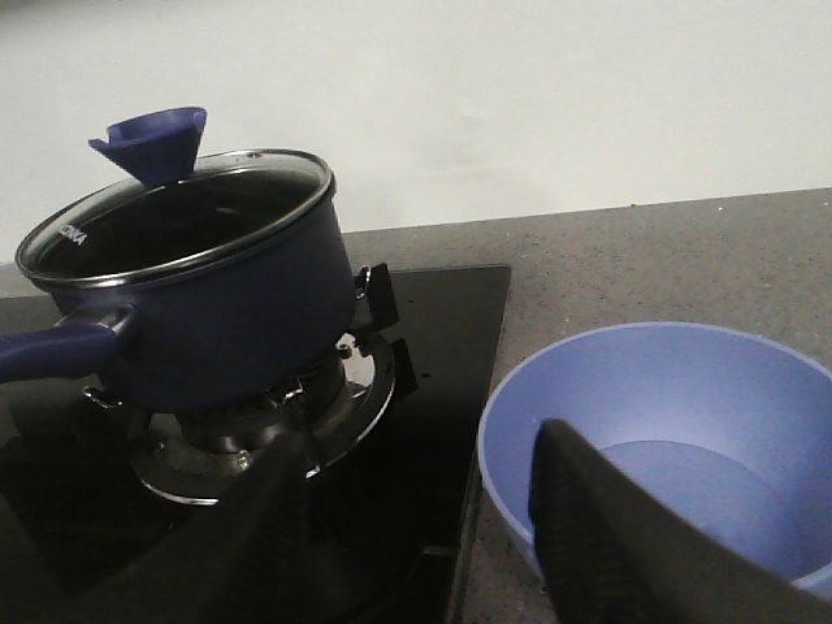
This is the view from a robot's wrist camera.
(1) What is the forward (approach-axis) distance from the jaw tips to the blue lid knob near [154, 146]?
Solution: Something like 24.0 cm.
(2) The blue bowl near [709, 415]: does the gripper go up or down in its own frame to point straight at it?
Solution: For pointing at the blue bowl near [709, 415], the required vertical shift in gripper coordinates is down.
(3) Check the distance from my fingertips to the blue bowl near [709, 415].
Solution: 24.4 cm, roughly.
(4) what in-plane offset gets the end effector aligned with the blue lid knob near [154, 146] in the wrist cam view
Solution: Jog 13.5 cm to the left and 2.8 cm up.
